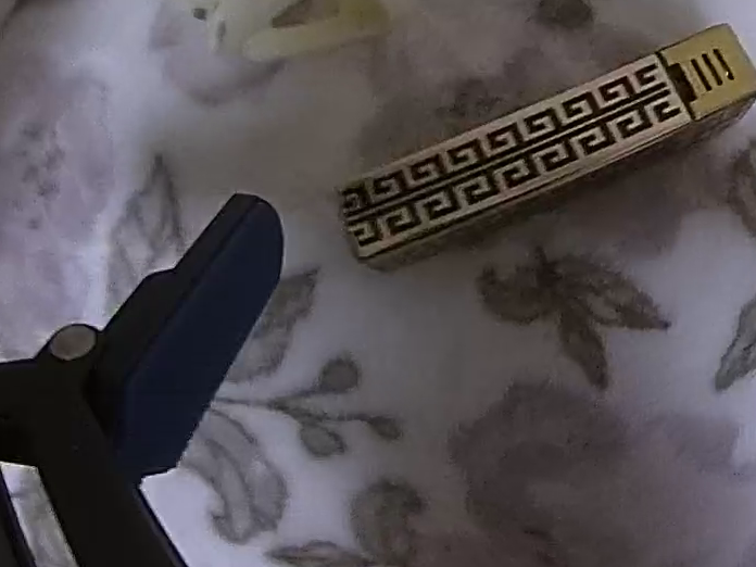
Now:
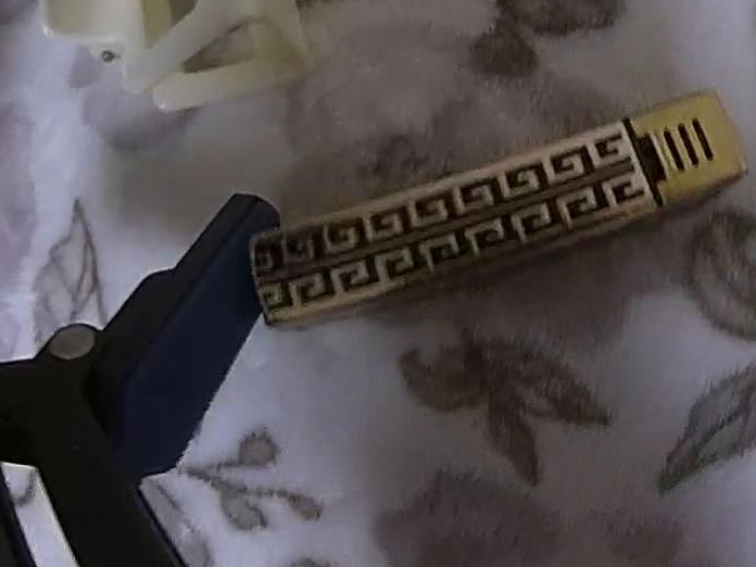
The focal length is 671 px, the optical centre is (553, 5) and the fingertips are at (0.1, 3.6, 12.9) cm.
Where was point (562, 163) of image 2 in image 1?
[609, 91]
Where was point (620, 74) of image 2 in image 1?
[665, 25]
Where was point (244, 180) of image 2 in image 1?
[326, 126]
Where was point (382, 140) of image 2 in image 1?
[459, 84]
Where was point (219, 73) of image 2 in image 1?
[306, 28]
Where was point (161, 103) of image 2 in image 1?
[252, 55]
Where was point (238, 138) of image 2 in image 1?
[323, 87]
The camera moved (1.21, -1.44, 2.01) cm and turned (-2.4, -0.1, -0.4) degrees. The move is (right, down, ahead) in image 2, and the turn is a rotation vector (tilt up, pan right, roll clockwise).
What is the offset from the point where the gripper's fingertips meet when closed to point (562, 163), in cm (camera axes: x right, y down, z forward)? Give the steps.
Same point in image 1: (609, 91)
Lens distortion: small
Corrected for the turn = (609, 91) rotated by (2.4, 0.1, 0.4) degrees = (609, 63)
Disparity in y = 63 − 163 = -100 px
Pixels from centre = 63 − 5 = 58 px
Depth = (focal length × move down − pixels from centre × move ahead) ÷ disparity = (671 × (-1.44) − 58 × 2.01) ÷ (-100) = (-966.24 − 116.58) ÷ (-100) = -1082.82 ÷ (-100) = 10.8 cm
Right of the camera = (x − centre x) × depth ÷ focal length = (562 − 553) × 10.8 ÷ 671 = 0.1 cm
Down from the camera = (y − centre y) × depth ÷ focal length = (163 − 5) × 10.8 ÷ 671 = 2.5 cm
Offset = (right, down, depth) − fingertips = (0.1, 2.5, 10.8) − (0.1, 3.6, 12.9) = (0.0, -1.1, -2.1) cm
Between the fingers? maybe
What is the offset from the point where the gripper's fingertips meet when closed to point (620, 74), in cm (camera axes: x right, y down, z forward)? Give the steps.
Same point in image 1: (665, 25)
Lens distortion: small
Corrected for the turn = (665, 25) rotated by (2.4, 0.1, 0.4) degrees = (666, -2)
Disparity in y = -2 − 74 = -76 px
Pixels from centre = -2 − 5 = -7 px
Depth = (focal length × move down − pixels from centre × move ahead) ÷ disparity = (671 × (-1.44) − (-7) × 2.01) ÷ (-76) = (-966.24 − (-14.07)) ÷ (-76) = -952.17 ÷ (-76) = 12.5 cm
Right of the camera = (x − centre x) × depth ÷ focal length = (620 − 553) × 12.5 ÷ 671 = 1.2 cm
Down from the camera = (y − centre y) × depth ÷ focal length = (74 − 5) × 12.5 ÷ 671 = 1.3 cm
Offset = (right, down, depth) − fingertips = (1.2, 1.3, 12.5) − (0.1, 3.6, 12.9) = (1.1, -2.3, -0.4) cm
Between the fingers? no
